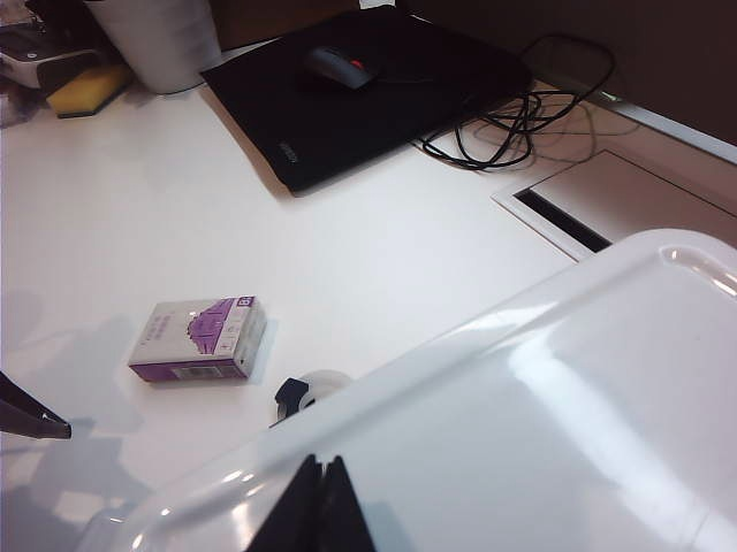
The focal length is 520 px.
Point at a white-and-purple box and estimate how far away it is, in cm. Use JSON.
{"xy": [192, 339], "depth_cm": 34.5}
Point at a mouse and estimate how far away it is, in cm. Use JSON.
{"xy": [326, 62], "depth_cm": 58.7}
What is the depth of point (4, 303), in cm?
46.4
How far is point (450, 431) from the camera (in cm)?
28.7
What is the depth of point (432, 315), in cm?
35.7
